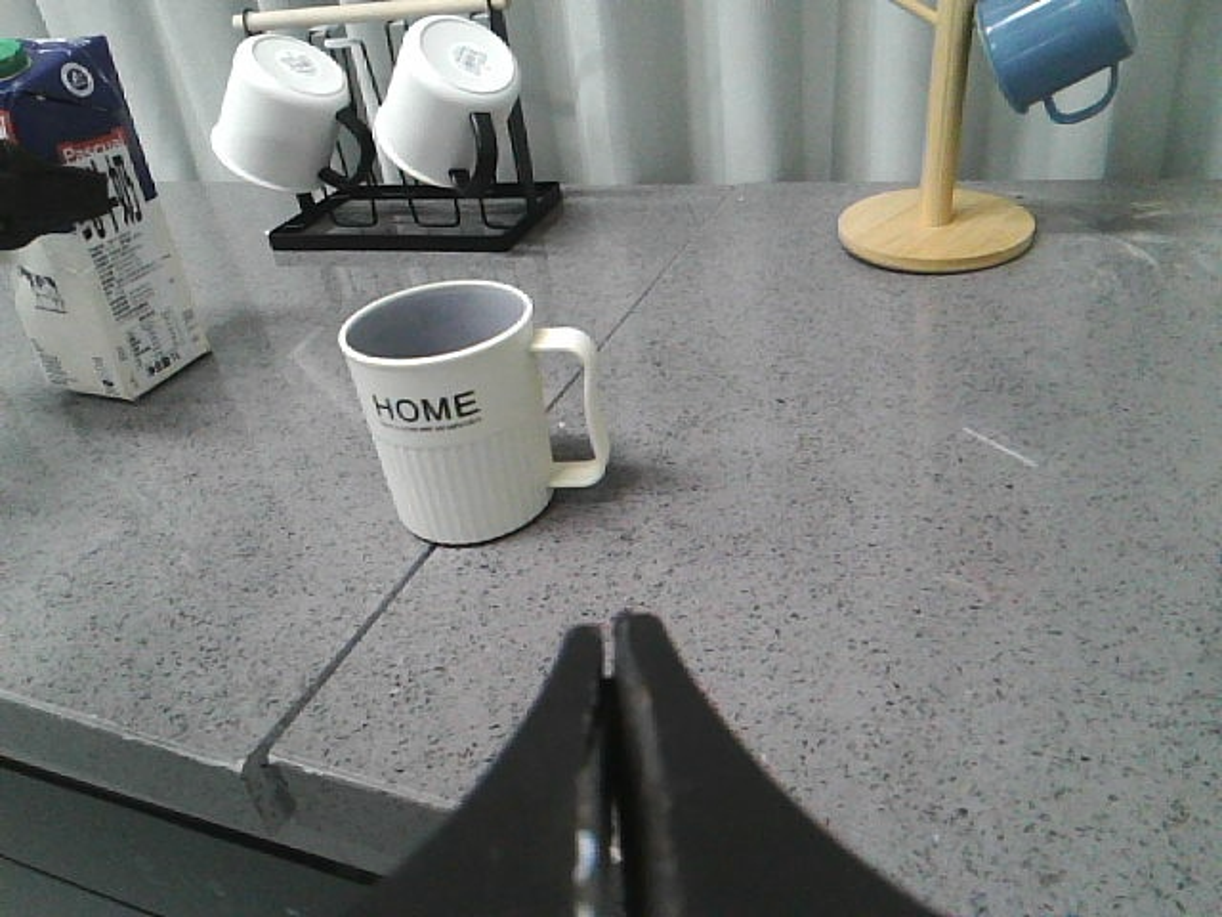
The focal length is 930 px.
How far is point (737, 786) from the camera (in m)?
0.077
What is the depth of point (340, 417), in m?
0.540
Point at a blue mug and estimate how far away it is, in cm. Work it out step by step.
Location: (1045, 46)
Edges: (990, 62), (1117, 62)
Size in pixels = 1117 - 990 = 127 px
Actual size ~ 6.3 cm
Depth = focal length * actual size / size in pixels = 930 * 6.3 / 127 = 46.1 cm
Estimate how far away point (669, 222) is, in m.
0.735
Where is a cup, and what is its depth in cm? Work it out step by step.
Location: (493, 482)
Edges: (445, 284), (528, 522)
Size in pixels = sqrt((528 - 445)**2 + (522 - 284)**2) = 252 px
Actual size ~ 10.9 cm
Depth = focal length * actual size / size in pixels = 930 * 10.9 / 252 = 40.2 cm
